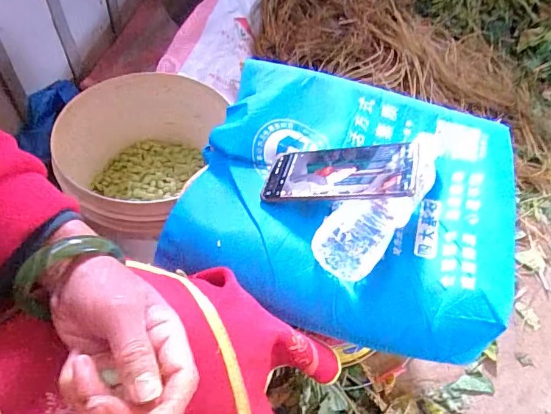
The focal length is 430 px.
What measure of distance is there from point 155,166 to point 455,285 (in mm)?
517

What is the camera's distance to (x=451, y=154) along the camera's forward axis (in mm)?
518

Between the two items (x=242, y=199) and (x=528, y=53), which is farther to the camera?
(x=528, y=53)

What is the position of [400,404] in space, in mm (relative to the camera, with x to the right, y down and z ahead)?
(209, 330, 723)

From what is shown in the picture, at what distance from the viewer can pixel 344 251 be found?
419 millimetres

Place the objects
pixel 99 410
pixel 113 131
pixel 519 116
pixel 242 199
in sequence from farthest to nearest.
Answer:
pixel 519 116 → pixel 113 131 → pixel 242 199 → pixel 99 410

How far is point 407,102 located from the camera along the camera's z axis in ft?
1.81

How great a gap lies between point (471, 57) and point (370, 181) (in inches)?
36.61

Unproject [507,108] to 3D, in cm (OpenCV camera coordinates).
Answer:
(59.1, -24.9, 109.9)

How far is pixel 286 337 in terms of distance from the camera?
0.35 meters

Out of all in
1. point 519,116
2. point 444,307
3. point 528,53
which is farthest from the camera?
point 528,53

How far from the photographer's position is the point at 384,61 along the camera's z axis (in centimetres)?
106.4

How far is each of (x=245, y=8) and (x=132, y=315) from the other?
3.247 ft

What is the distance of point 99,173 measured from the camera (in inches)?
29.77

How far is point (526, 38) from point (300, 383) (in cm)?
119.9

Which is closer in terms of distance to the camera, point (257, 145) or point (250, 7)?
point (257, 145)

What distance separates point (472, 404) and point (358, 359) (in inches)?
7.81

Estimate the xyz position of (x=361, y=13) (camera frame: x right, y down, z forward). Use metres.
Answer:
(0.232, -0.523, 1.170)

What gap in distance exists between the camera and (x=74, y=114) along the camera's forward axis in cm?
67.6

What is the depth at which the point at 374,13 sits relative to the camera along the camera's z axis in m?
1.14

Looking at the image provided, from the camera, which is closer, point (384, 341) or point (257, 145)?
point (384, 341)

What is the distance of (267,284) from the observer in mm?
442

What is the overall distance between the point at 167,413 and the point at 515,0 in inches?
56.06
